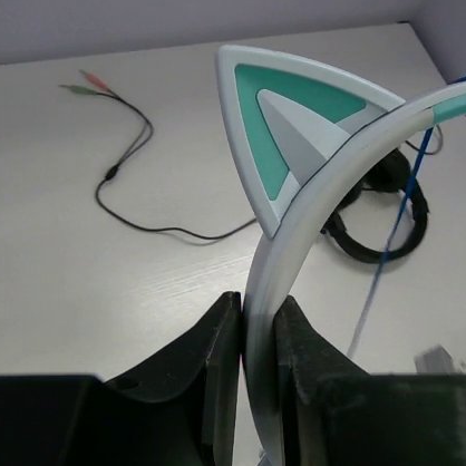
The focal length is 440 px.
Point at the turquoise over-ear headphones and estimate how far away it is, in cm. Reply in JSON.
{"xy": [308, 125], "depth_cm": 11.6}
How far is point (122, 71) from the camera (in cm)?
61.5
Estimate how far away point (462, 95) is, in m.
0.117
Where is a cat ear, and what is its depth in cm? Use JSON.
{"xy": [292, 108], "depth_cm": 11.5}
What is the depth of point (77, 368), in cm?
46.4
